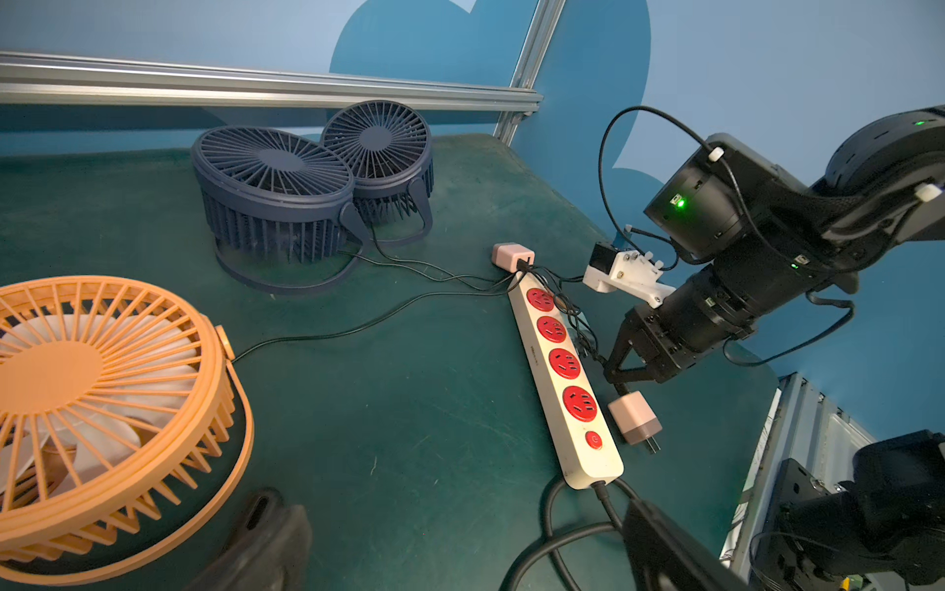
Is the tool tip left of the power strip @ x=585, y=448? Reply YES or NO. YES
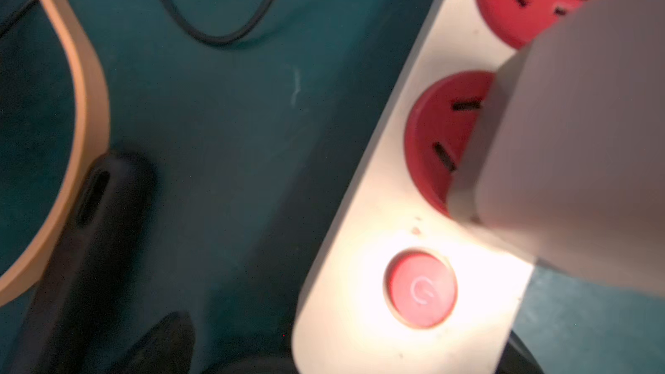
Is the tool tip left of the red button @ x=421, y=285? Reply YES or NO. YES
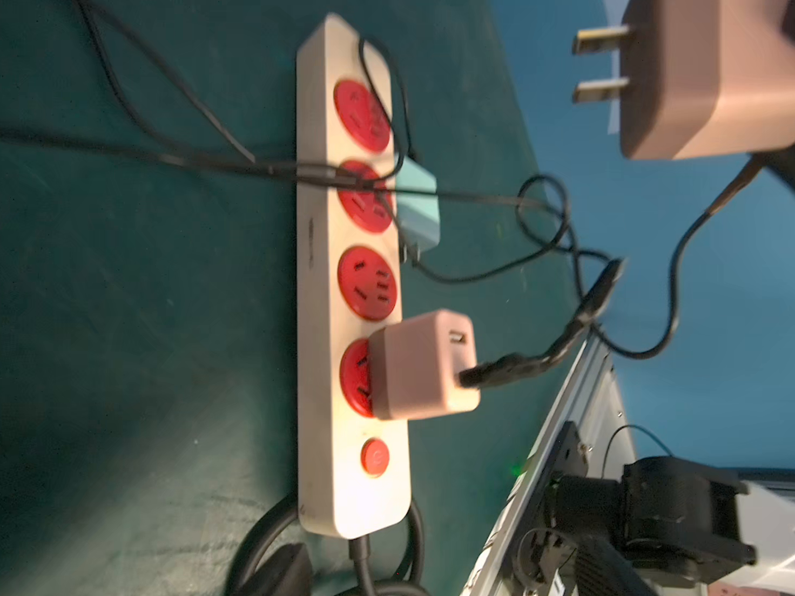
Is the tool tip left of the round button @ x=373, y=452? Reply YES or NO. NO
